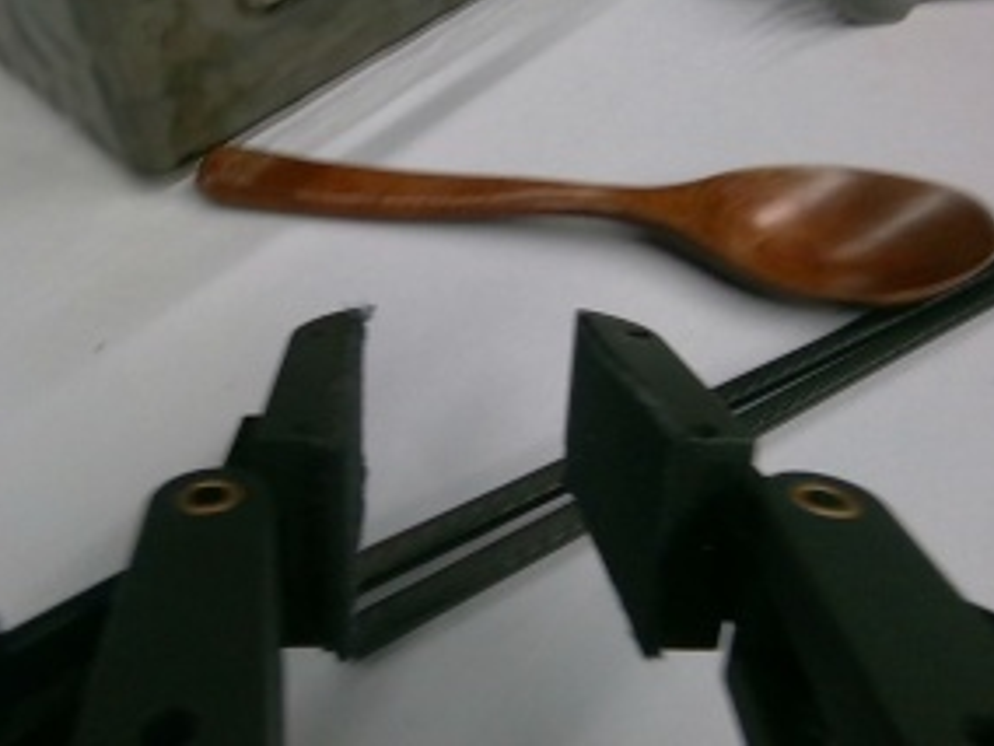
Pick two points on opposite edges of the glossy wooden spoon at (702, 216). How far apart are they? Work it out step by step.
True size ~ 18.0 cm
Opposite edges: (207, 155), (992, 253)
Size in the image = sqrt((992 - 207)**2 + (253 - 155)**2) = 791 px
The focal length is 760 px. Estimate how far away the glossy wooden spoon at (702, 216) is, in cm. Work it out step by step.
Distance = focal length * true size / size in the image = 760 * 18.0 / 791 = 17.3 cm
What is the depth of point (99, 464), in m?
0.148
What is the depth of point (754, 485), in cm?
7.1
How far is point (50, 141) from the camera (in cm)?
20.0
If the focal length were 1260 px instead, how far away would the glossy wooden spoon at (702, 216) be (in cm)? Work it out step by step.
Distance = focal length * true size / size in the image = 1260 * 18.0 / 791 = 28.7 cm
